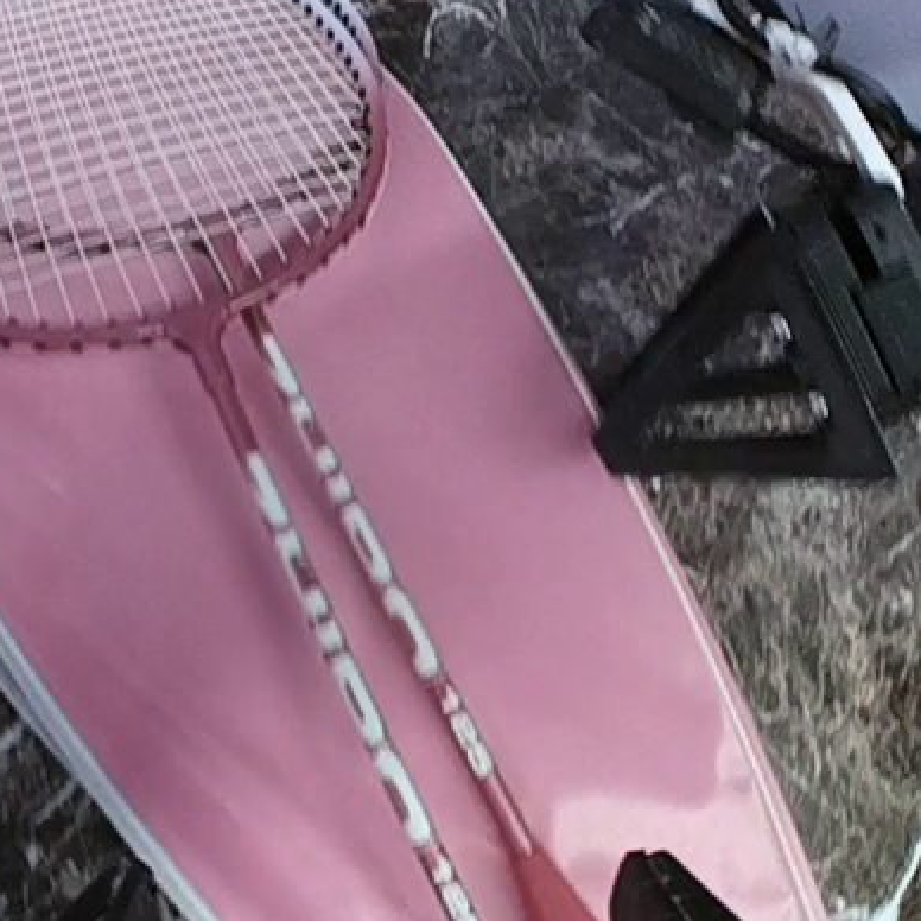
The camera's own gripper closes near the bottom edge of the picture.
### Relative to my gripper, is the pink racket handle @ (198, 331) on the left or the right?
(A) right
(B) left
(B)

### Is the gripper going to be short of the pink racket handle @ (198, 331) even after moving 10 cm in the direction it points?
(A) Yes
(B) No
(A)

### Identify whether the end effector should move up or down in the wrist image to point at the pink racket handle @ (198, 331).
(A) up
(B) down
(A)

